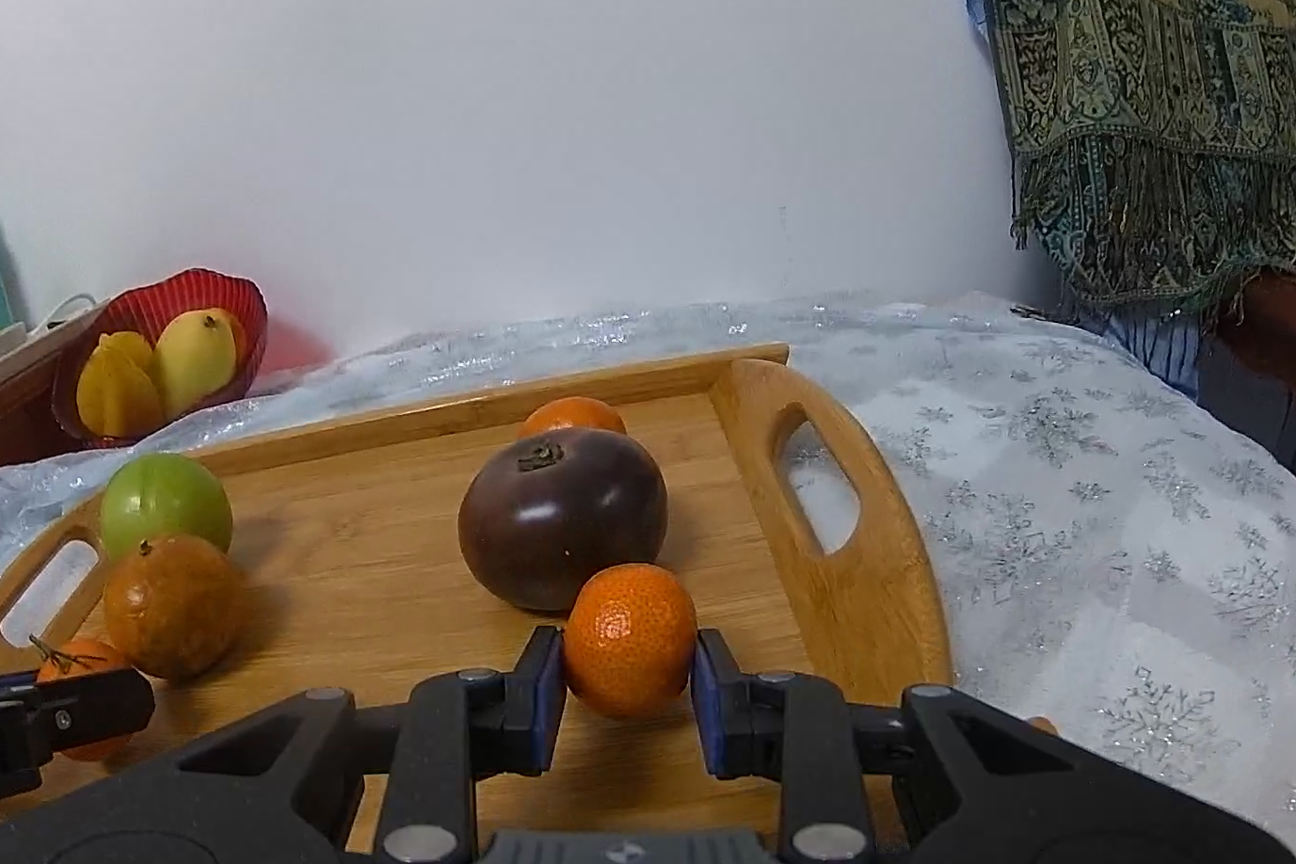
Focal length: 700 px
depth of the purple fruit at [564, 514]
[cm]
Its depth is about 19.7 centimetres.

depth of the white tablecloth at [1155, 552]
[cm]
Its depth is about 20.4 centimetres.

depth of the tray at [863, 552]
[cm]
Its depth is about 18.7 centimetres.

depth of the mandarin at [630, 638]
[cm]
Its depth is about 13.2 centimetres.

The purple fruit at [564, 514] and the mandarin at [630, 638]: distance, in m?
I get 0.070 metres.

